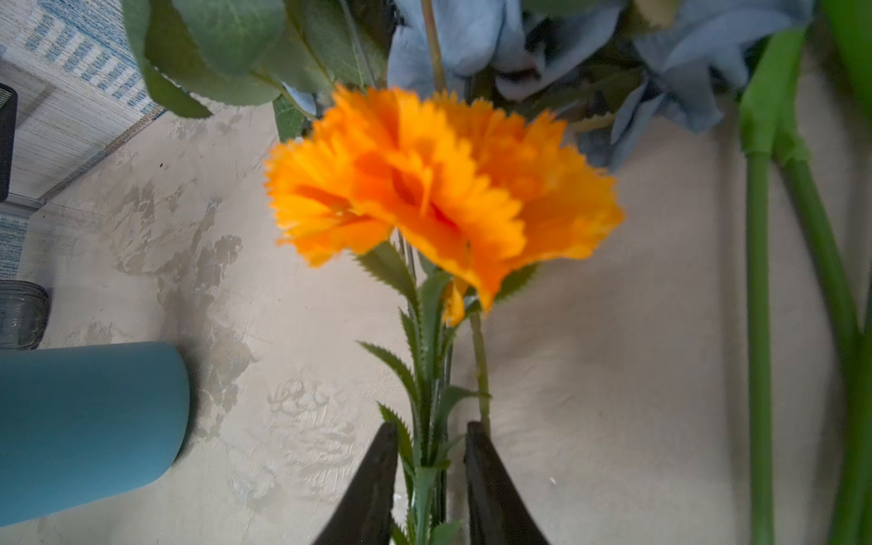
What's the sideways correction so the jaws line up with the blue vase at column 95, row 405? -> 204 mm left
Estimate how much forward motion is left before the fingertips draw level with the blue vase. -> 73 mm
